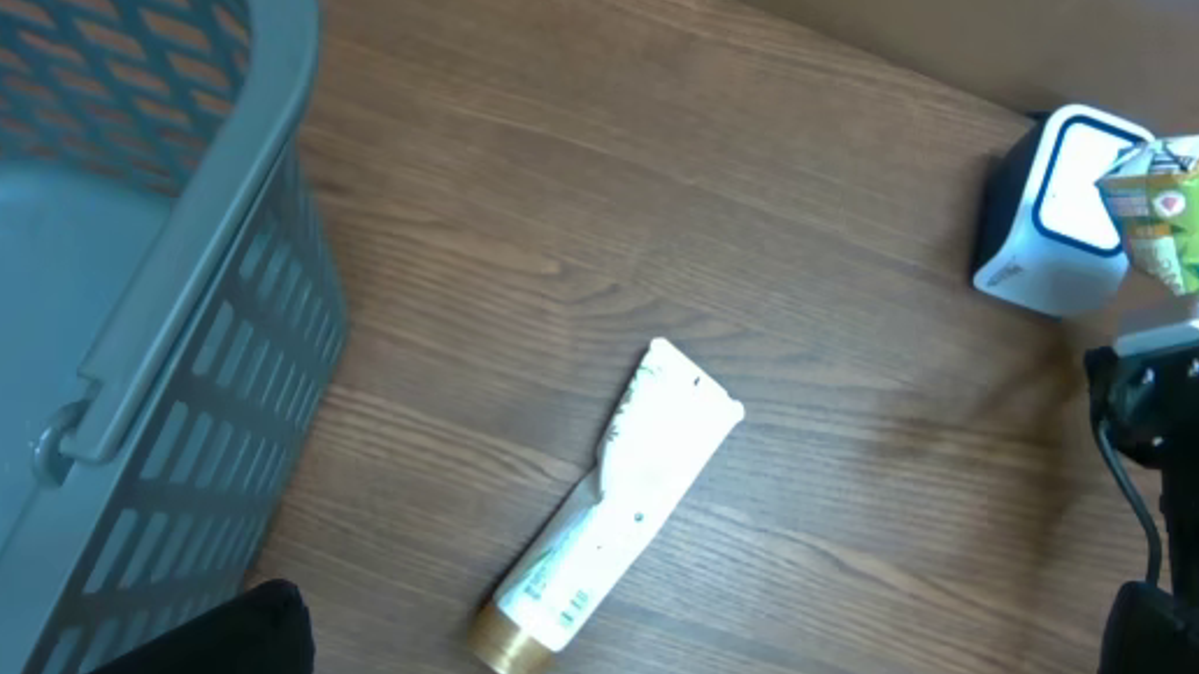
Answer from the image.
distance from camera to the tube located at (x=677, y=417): 46.3 cm
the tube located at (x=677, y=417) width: 5.5 cm
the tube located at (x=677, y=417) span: 20.6 cm
